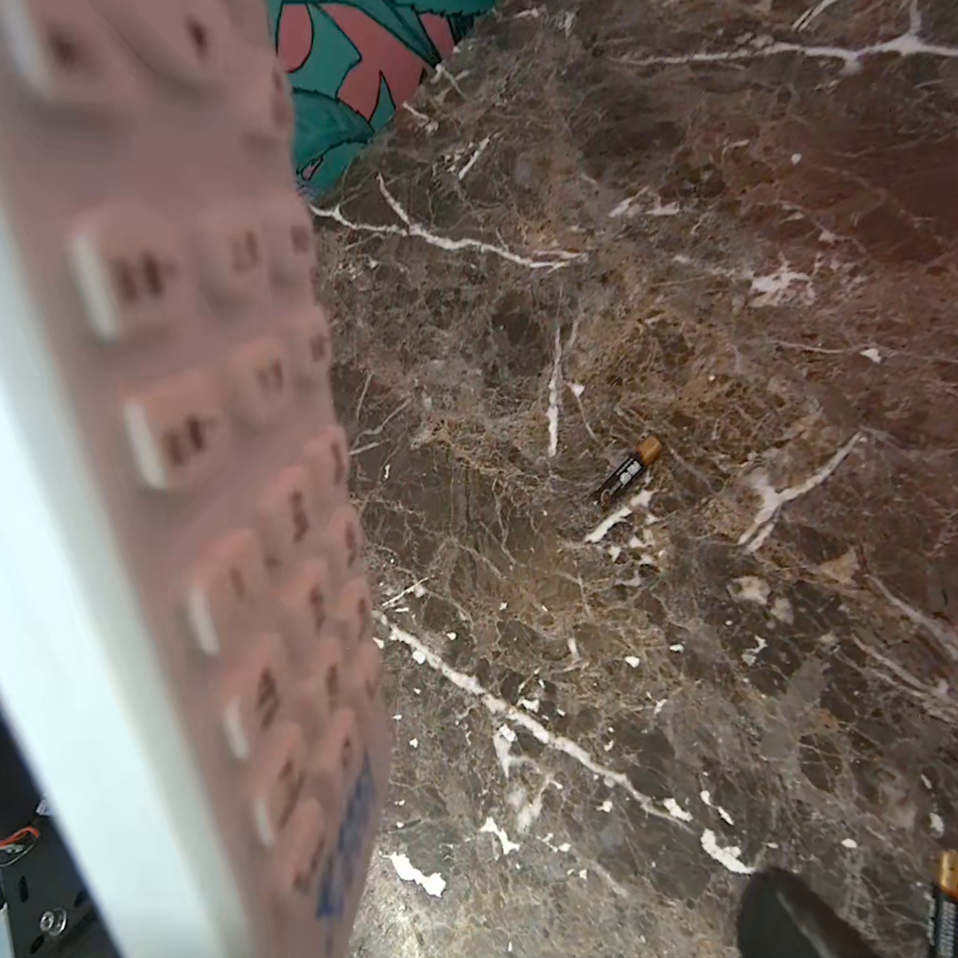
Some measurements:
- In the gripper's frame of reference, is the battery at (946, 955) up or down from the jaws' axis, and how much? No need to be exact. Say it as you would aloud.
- Down: twelve centimetres
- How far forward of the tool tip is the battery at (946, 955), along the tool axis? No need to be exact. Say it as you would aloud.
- Seven centimetres
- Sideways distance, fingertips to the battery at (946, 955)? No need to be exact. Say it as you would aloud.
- Right: sixteen centimetres
